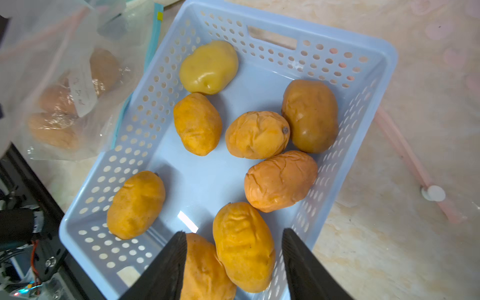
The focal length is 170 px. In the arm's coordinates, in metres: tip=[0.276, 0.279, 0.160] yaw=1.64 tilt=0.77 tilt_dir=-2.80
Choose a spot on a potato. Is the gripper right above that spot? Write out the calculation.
Potato: at (279, 179)
Where the gripper would land: (258, 217)
Offset right in the image: about 0.026 m
Offset up in the image: about 0.038 m
Image right, in the arm's axes = (cos(yaw), sin(yaw)) = (cos(1.64), sin(1.64)) = (-0.069, 0.998)
Image up, in the arm's axes = (-sin(yaw), cos(yaw)) = (-0.998, -0.069)
Move = offset right * image right + offset up * image up = 0.026 * (-0.069, 0.998) + 0.038 * (-0.998, -0.069) = (-0.040, 0.023) m
New position = tip + move = (0.276, 0.279) + (-0.040, 0.023) = (0.236, 0.302) m
Length of the move = sqrt((-0.040)^2 + 0.023^2) = 0.046 m
Lined up (within 0.02 m)? 0.046 >= 0.02, so no
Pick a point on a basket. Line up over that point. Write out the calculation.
Basket: at (285, 49)
Where the gripper would land: (258, 217)
Offset right in the image: about 0.044 m
Offset up in the image: about 0.186 m
Image right, in the arm's axes = (cos(yaw), sin(yaw)) = (cos(1.64), sin(1.64)) = (-0.069, 0.998)
Image up, in the arm's axes = (-sin(yaw), cos(yaw)) = (-0.998, -0.069)
Move = offset right * image right + offset up * image up = 0.044 * (-0.069, 0.998) + 0.186 * (-0.998, -0.069) = (-0.189, 0.031) m
New position = tip + move = (0.276, 0.279) + (-0.189, 0.031) = (0.087, 0.310) m
Length of the move = sqrt((-0.189)^2 + 0.031^2) = 0.192 m
Already lined up (within 0.02 m)? 0.192 >= 0.02, so no
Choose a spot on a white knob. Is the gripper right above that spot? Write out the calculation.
White knob: at (432, 193)
Where the gripper would land: (258, 217)
Offset right in the image: about 0.190 m
Offset up in the image: about 0.026 m
Image right, in the arm's axes = (cos(yaw), sin(yaw)) = (cos(1.64), sin(1.64)) = (-0.069, 0.998)
Image up, in the arm's axes = (-sin(yaw), cos(yaw)) = (-0.998, -0.069)
Move = offset right * image right + offset up * image up = 0.190 * (-0.069, 0.998) + 0.026 * (-0.998, -0.069) = (-0.039, 0.188) m
New position = tip + move = (0.276, 0.279) + (-0.039, 0.188) = (0.237, 0.467) m
Length of the move = sqrt((-0.039)^2 + 0.188^2) = 0.192 m
Lined up (within 0.02 m)? 0.192 >= 0.02, so no
